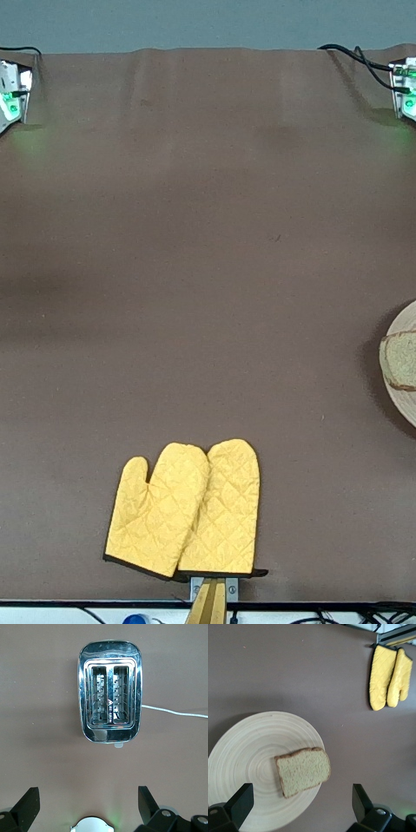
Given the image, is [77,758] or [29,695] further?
[77,758]

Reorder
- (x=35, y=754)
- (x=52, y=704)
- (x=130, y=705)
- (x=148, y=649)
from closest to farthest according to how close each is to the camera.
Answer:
(x=130, y=705)
(x=148, y=649)
(x=52, y=704)
(x=35, y=754)

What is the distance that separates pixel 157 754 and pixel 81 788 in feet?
1.077

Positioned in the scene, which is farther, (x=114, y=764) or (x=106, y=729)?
(x=114, y=764)

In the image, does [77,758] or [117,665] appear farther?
[77,758]

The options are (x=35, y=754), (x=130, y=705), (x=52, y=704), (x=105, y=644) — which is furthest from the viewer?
(x=35, y=754)

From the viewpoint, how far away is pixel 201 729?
614mm

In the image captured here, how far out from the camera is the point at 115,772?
0.655m

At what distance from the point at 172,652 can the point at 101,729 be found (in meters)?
0.361

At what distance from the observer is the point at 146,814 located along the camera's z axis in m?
0.125

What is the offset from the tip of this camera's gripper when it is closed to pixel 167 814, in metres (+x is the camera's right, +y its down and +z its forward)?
(0.054, -0.007, -0.061)

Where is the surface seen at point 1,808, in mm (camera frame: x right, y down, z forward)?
(-434, 341, 692)

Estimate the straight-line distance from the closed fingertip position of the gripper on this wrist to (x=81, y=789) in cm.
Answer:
54.9

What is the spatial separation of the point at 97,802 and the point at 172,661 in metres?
0.597

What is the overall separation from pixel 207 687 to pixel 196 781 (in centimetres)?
36.4

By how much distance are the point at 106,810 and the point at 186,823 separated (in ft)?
2.177

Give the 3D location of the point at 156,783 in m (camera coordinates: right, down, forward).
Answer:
(0.209, 0.220, 0.669)

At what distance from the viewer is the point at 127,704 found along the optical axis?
0.425 meters

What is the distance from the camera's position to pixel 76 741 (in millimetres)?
621

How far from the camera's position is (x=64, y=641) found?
535mm

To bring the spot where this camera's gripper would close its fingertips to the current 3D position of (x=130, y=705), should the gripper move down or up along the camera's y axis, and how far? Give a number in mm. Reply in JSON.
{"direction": "up", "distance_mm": 116}

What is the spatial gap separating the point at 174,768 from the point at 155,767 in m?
0.074

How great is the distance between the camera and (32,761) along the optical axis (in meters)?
0.639

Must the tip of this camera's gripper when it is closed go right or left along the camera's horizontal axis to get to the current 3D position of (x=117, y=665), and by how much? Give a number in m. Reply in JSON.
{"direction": "right", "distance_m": 0.048}

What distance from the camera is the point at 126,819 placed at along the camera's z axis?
71.3cm

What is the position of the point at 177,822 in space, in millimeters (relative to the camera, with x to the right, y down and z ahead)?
(43, 56, 99)

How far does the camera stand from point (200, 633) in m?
0.534
